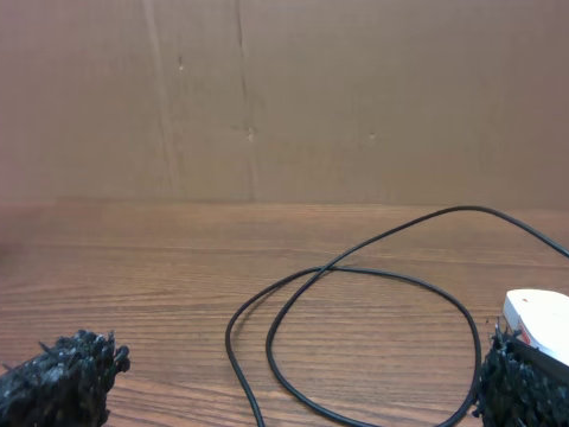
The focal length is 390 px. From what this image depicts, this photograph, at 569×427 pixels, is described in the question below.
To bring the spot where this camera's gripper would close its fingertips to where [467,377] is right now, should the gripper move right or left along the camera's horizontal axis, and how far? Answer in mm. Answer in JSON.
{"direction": "right", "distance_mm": 148}

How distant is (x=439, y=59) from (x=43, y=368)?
57.6 centimetres

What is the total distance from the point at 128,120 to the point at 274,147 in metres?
0.249

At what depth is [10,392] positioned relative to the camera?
65 mm

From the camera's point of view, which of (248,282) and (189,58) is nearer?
(248,282)

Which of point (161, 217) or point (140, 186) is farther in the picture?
point (140, 186)

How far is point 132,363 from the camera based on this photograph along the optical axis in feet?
1.162

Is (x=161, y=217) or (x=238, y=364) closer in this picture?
(x=238, y=364)

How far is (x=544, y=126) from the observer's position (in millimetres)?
533

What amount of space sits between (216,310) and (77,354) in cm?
34.0

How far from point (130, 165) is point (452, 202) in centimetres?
54.6

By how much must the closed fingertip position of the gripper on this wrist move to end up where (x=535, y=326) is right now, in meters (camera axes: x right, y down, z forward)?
(0.190, 0.053, 0.192)

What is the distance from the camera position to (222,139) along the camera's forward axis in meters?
0.632

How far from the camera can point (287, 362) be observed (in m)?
0.341

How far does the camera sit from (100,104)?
64.6 centimetres

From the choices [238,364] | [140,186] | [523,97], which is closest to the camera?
[238,364]

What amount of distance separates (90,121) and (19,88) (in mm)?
130

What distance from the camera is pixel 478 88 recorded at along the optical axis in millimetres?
529

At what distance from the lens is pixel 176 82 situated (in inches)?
23.93

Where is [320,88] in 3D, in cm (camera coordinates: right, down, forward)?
(5.5, -18.7, 57.1)

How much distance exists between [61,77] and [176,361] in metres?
0.528

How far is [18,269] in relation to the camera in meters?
0.513

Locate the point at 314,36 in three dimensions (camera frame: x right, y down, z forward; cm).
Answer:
(4.4, -25.2, 54.3)

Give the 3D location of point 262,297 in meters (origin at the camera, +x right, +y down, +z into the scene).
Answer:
(-0.024, 0.093, 0.428)

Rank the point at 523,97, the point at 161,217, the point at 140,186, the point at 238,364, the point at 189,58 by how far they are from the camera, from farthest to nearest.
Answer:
the point at 140,186 → the point at 161,217 → the point at 189,58 → the point at 523,97 → the point at 238,364

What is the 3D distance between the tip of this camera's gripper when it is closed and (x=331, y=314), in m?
0.310

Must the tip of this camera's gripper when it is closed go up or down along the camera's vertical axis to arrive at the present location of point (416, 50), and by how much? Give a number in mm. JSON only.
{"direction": "up", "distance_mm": 262}
